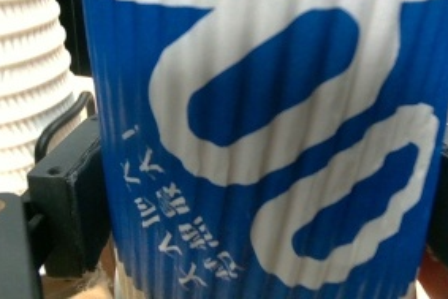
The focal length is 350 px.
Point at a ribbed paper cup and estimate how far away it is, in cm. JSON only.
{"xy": [274, 116], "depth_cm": 4.7}
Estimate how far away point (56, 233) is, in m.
0.069
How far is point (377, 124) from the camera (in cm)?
4.9
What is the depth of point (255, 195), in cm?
5.2
